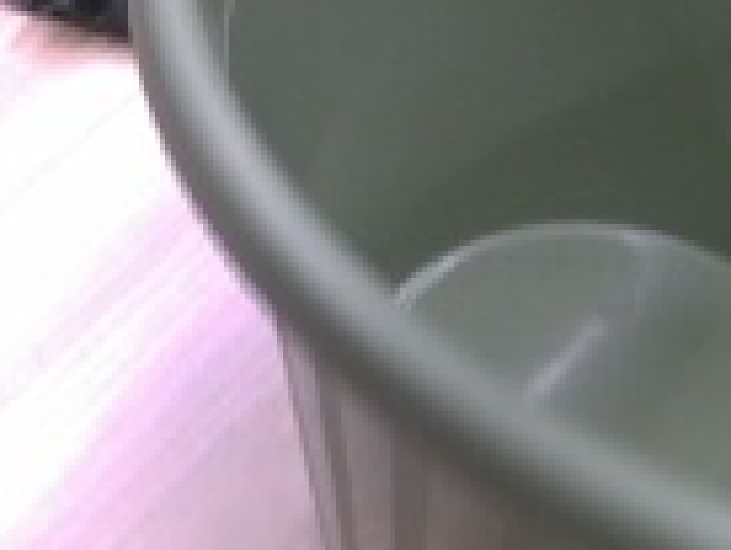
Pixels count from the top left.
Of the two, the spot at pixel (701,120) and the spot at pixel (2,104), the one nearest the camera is the spot at pixel (701,120).
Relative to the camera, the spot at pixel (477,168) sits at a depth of 29.4 cm.
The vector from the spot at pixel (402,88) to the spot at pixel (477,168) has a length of 3.7 cm.
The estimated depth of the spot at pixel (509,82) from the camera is 28.3 cm.
